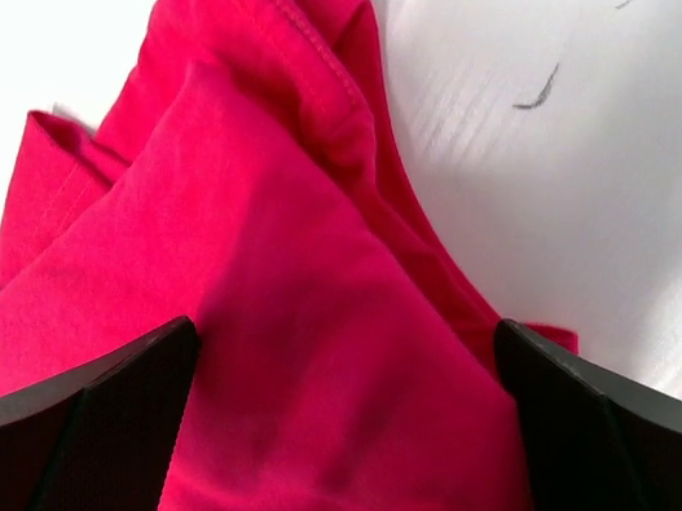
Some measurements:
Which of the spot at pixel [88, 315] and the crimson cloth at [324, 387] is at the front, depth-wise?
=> crimson cloth at [324, 387]
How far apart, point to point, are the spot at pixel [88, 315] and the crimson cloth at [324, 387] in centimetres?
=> 9.0
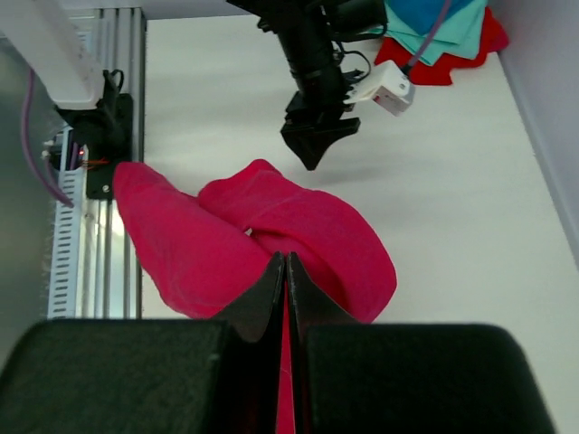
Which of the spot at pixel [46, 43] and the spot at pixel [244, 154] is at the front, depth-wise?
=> spot at pixel [46, 43]
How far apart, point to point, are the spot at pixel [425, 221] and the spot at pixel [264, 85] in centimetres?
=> 38.1
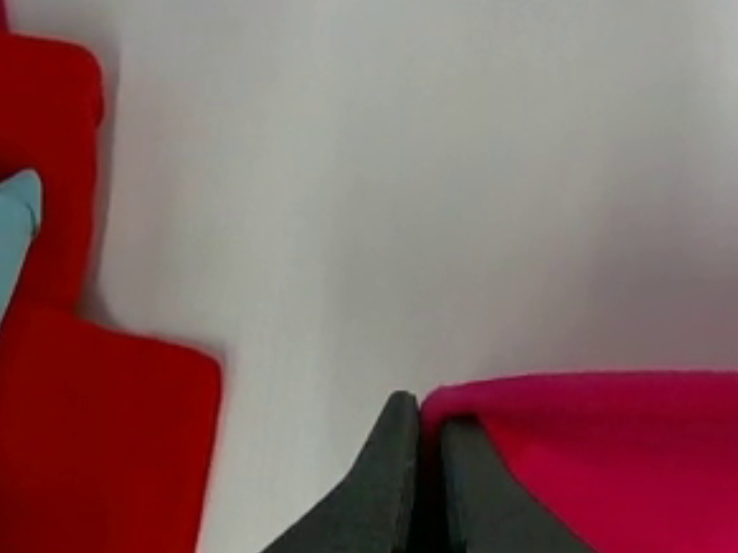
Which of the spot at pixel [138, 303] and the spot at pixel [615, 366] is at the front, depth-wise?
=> spot at pixel [615, 366]
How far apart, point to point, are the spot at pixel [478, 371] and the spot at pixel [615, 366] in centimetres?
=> 3.1
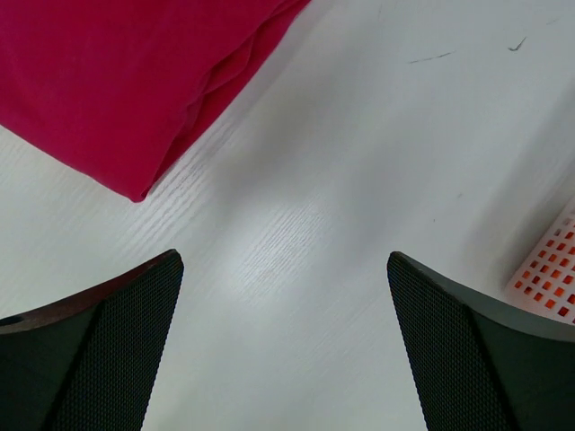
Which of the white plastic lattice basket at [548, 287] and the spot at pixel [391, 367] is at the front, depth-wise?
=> white plastic lattice basket at [548, 287]
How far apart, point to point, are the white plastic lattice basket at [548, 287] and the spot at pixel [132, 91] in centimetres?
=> 32.6
